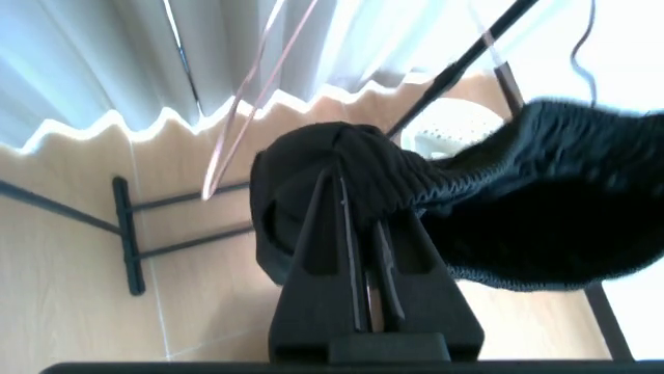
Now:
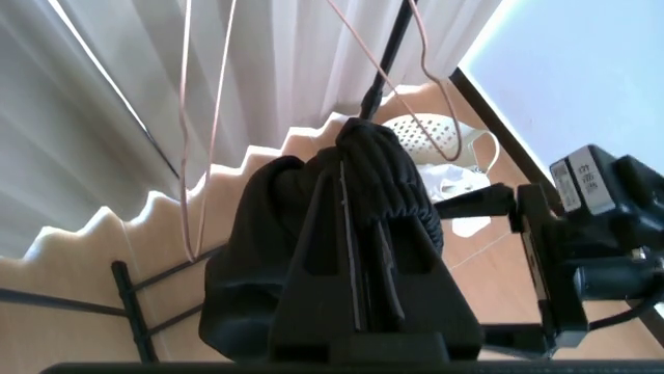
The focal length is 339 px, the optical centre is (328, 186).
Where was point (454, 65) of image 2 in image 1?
[504, 60]
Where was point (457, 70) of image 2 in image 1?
[505, 63]
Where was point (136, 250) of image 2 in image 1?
[139, 170]
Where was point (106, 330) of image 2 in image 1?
[96, 243]
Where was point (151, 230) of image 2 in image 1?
[159, 151]
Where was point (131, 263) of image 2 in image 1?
[132, 182]
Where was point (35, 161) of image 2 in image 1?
[57, 50]
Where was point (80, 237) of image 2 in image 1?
[83, 141]
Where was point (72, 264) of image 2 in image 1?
[71, 168]
